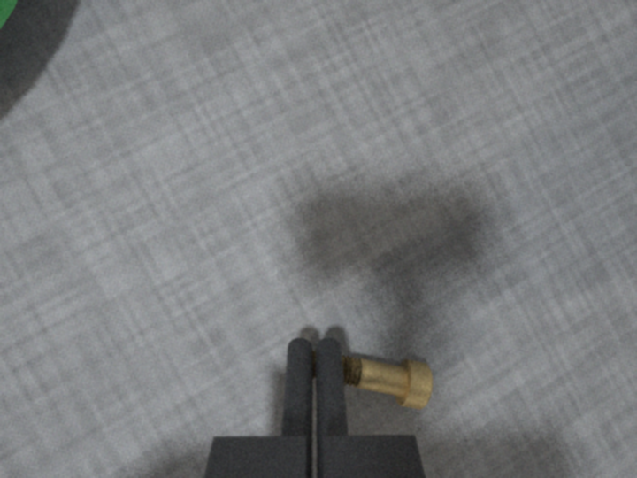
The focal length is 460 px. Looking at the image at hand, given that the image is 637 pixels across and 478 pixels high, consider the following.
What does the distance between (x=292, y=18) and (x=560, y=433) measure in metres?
0.15

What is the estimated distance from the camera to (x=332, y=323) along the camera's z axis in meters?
0.13

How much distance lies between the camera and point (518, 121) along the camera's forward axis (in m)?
0.14

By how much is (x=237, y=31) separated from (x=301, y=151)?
1.52 inches

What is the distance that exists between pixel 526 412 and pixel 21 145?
0.529 ft

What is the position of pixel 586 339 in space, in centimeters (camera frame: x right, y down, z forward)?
(8.2, 3.1, 14.0)

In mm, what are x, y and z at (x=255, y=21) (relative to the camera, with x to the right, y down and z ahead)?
(-18, -62, 131)

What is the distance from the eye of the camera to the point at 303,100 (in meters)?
0.13

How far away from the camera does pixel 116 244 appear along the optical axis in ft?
0.41

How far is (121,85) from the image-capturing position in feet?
0.41

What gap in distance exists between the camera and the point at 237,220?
0.13 m

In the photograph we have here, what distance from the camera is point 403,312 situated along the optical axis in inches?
5.24

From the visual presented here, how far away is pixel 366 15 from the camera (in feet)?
0.45

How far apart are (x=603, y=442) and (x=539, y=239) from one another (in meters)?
0.07
